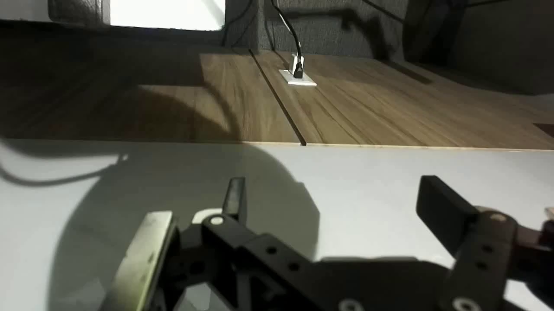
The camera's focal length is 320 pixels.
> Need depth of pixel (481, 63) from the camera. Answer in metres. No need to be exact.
1.23m
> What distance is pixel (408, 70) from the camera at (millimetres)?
1203mm
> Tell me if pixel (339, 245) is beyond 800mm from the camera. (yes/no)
No
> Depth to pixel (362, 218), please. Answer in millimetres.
380mm
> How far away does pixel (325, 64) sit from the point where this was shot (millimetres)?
1131mm
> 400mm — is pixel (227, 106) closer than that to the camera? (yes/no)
No
